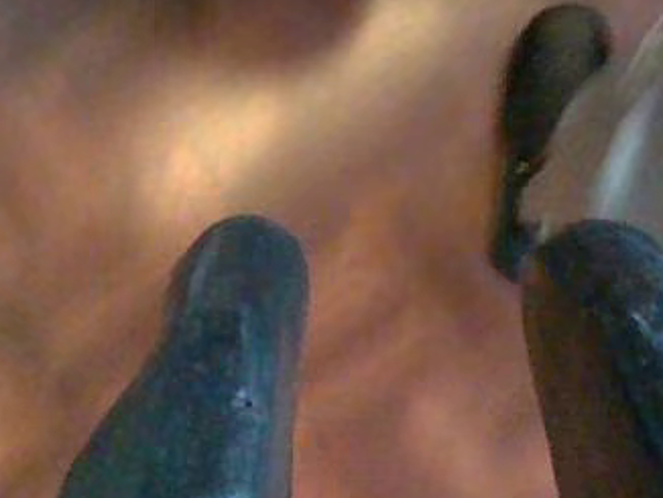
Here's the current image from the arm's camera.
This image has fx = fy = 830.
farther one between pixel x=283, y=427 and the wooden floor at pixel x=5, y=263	The wooden floor at pixel x=5, y=263
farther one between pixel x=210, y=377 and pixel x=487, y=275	Pixel x=487, y=275
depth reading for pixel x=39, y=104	63.8 cm
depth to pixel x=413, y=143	61.5 cm
